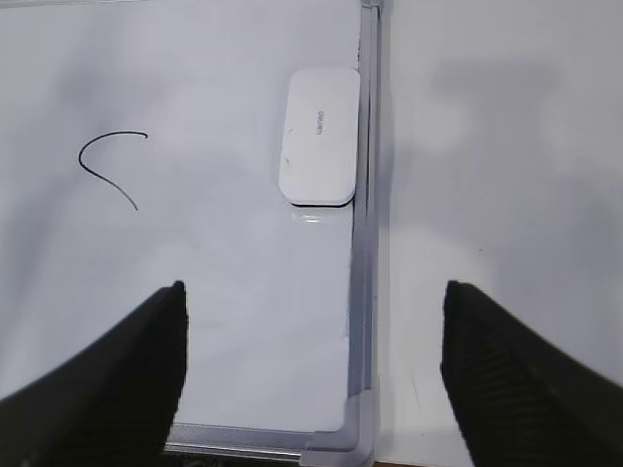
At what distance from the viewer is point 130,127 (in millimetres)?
466

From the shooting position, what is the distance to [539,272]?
1.248 ft

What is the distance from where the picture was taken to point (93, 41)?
0.515 metres

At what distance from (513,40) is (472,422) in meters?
0.456

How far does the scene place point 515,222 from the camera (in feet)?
1.305

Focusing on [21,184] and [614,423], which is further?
[21,184]

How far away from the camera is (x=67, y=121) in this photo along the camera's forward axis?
1.563ft

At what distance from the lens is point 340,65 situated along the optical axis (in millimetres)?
467

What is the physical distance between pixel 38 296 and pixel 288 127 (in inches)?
9.66

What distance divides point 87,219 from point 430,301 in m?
0.297

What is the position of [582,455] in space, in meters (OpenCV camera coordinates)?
(0.036, 0.030, 0.067)

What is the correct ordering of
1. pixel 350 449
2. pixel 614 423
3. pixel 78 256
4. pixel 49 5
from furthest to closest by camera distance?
1. pixel 49 5
2. pixel 78 256
3. pixel 350 449
4. pixel 614 423

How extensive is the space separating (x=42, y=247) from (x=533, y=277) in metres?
0.401

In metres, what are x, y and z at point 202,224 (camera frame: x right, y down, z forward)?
(-0.092, -0.008, 0.418)

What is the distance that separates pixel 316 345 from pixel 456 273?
124mm

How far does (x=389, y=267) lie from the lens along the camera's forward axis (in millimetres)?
395

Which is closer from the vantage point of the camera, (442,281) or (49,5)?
(442,281)

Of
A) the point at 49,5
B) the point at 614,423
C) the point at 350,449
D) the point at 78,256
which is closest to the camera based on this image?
the point at 614,423

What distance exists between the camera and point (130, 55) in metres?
0.501

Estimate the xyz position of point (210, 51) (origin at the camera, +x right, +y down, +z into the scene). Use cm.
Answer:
(-10.1, -18.3, 49.1)

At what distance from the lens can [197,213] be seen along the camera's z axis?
42.3cm

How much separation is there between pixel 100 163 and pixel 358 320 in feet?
0.901
